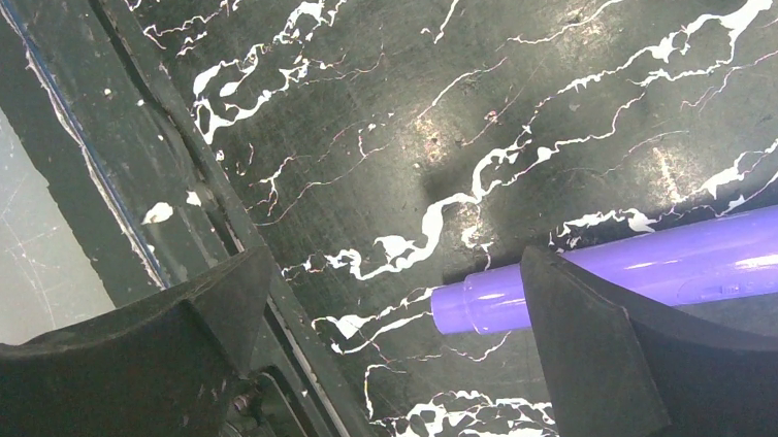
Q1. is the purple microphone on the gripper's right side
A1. yep

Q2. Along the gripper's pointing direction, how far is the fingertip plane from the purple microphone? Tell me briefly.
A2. 1.2 centimetres ahead.

